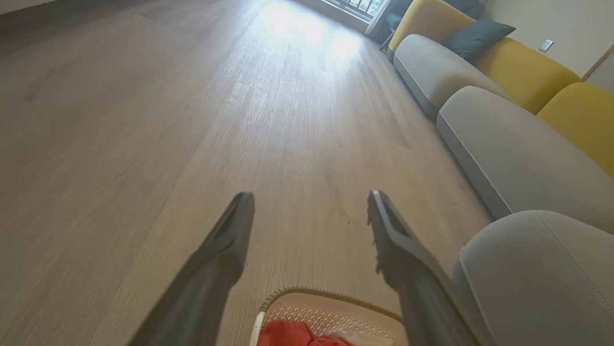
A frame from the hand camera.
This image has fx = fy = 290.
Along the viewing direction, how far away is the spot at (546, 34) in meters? About 2.17 m
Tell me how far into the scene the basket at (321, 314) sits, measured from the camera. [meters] About 0.51 m
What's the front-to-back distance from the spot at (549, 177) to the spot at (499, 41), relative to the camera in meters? About 1.21 m
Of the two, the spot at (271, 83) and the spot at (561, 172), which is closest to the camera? The spot at (561, 172)
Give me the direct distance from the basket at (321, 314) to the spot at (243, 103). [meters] About 0.88 m
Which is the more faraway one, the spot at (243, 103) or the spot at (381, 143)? The spot at (381, 143)
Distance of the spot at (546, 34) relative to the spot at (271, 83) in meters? About 2.39 m
